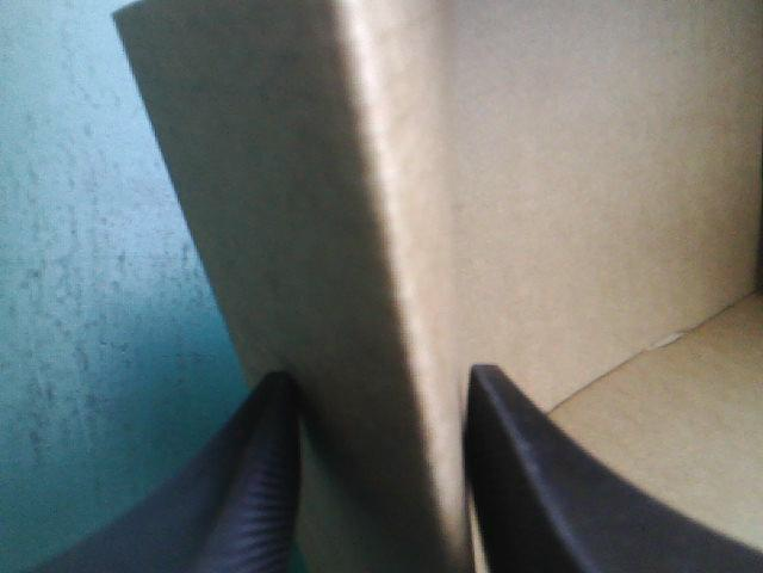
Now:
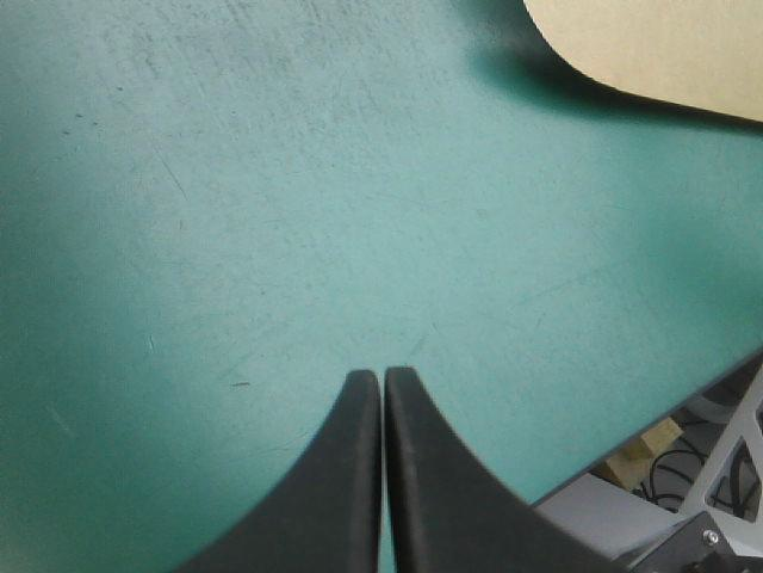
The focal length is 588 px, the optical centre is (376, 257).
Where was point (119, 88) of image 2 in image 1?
out of view
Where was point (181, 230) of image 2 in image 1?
out of view
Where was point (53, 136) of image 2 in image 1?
out of view
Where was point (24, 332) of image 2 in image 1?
out of view
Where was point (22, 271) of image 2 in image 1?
out of view
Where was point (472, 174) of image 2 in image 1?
out of view
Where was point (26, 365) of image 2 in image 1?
out of view
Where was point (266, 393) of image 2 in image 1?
out of view
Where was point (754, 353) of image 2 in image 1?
out of view
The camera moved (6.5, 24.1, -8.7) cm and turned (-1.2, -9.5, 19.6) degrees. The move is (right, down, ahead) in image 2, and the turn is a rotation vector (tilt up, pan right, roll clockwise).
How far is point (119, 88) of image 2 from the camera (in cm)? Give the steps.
Match in image 1: out of view, so can't triangulate
Estimated depth: about 36.8 cm
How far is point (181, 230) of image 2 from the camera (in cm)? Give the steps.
Match in image 1: out of view, so can't triangulate
Estimated depth: about 34.0 cm
